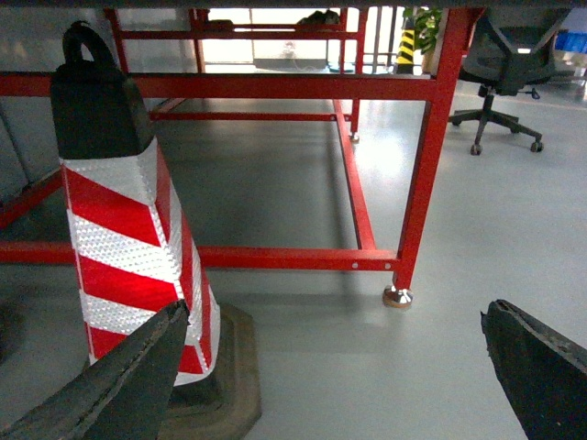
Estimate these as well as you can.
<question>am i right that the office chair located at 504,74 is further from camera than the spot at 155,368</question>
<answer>Yes</answer>
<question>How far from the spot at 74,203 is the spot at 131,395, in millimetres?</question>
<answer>I get 517 millimetres.</answer>
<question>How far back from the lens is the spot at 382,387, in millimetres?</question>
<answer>About 774 millimetres.</answer>
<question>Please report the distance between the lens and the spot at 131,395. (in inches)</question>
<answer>Maybe 2.7 inches.</answer>
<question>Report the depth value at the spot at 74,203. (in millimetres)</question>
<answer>I'd say 502 millimetres.</answer>
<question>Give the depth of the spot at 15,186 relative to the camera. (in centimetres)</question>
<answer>I'd say 132.5 centimetres.</answer>
